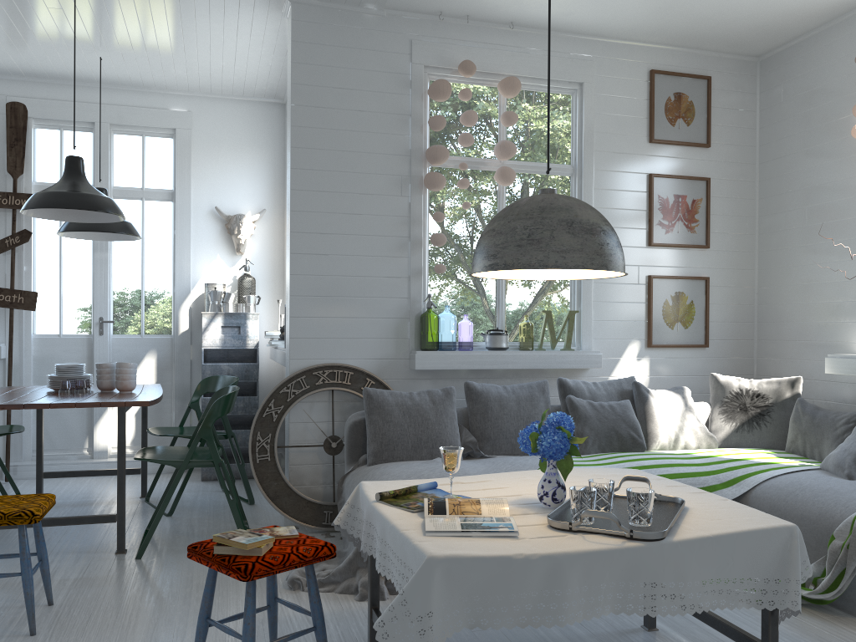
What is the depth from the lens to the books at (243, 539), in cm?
273.1
